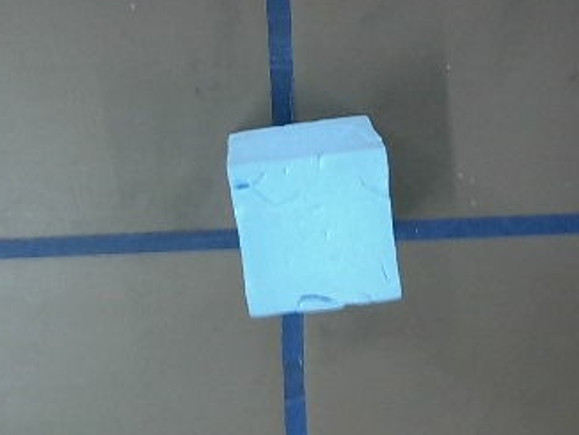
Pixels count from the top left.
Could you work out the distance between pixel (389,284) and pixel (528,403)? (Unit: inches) 5.3
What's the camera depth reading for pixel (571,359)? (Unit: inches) 15.7
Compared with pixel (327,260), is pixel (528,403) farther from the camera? Yep
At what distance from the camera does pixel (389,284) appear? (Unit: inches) 12.5
